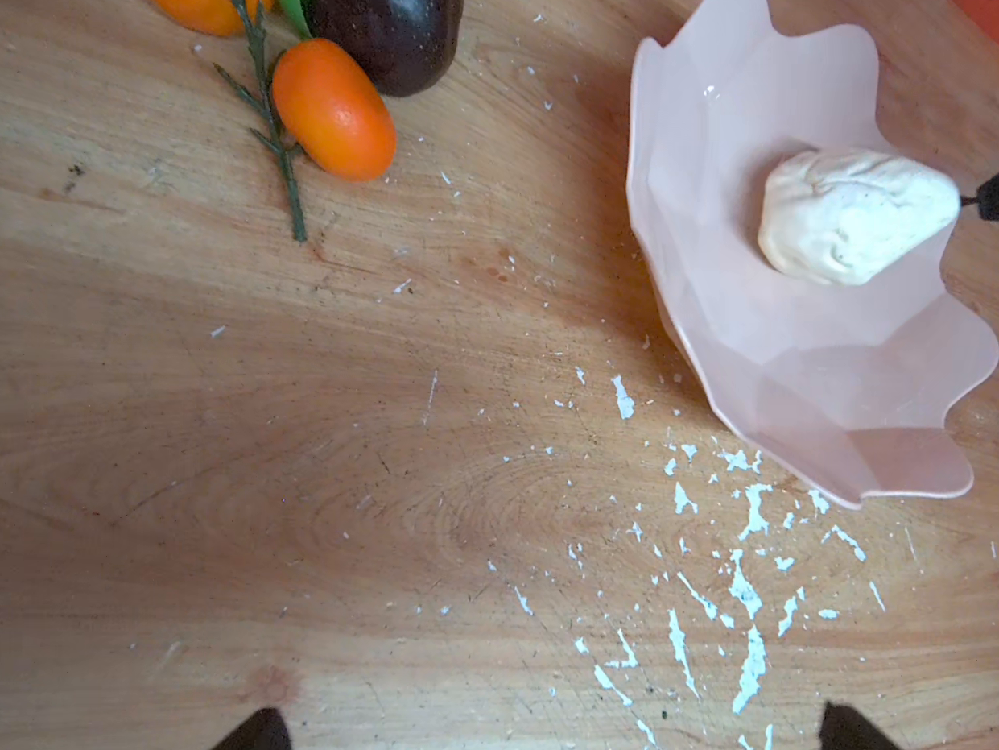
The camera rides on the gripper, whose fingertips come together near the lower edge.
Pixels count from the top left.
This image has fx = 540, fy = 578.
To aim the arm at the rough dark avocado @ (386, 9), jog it 5cm to the left and 12cm up.
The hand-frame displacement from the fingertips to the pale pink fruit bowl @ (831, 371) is 17cm to the right, 3cm down and 23cm forward.
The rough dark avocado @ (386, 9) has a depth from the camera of 18cm.
